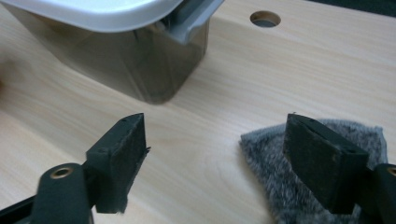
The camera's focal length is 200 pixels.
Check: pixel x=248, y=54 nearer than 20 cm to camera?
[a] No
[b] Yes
a

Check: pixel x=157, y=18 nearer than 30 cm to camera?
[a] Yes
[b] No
a

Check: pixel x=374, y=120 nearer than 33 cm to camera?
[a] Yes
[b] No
a

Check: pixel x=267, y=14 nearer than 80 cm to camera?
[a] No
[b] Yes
b

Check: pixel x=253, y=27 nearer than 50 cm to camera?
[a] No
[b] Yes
b

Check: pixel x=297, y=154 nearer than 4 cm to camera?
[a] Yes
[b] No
b

